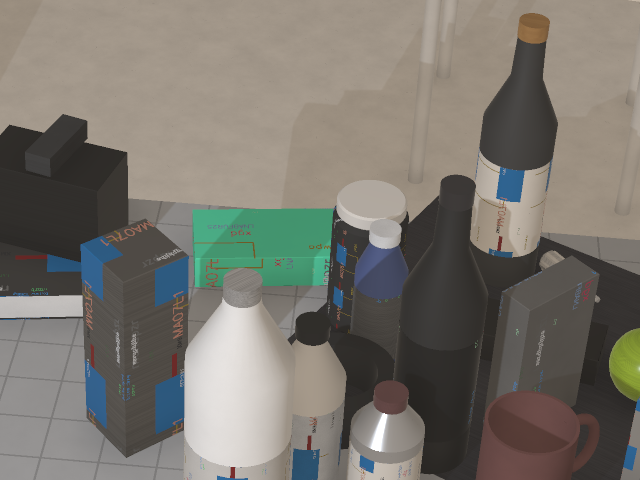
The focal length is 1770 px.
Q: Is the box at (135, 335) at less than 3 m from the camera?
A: Yes
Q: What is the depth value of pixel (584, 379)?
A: 1.75 m
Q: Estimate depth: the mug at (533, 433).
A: 1.62 m
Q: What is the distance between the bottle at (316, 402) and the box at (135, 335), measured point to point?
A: 0.17 m
